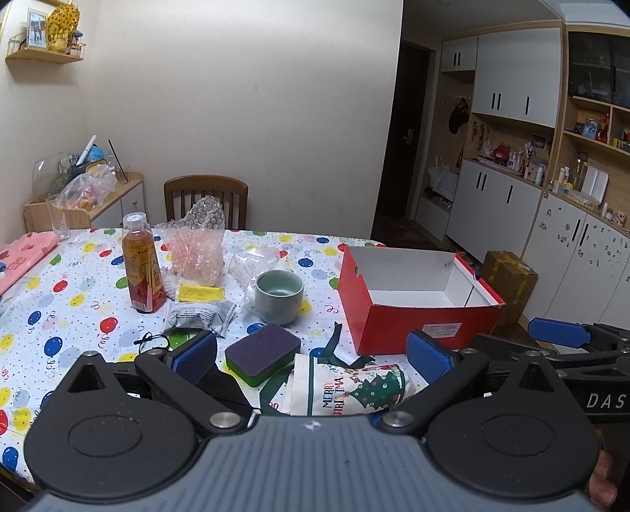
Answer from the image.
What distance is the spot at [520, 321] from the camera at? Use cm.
177.2 centimeters
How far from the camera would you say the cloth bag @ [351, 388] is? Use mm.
368 millimeters
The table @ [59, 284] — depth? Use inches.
20.7 inches
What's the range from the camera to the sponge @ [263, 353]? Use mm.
434 millimeters
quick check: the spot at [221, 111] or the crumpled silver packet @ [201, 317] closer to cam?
the crumpled silver packet @ [201, 317]
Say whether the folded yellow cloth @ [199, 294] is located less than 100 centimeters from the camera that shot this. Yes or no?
yes
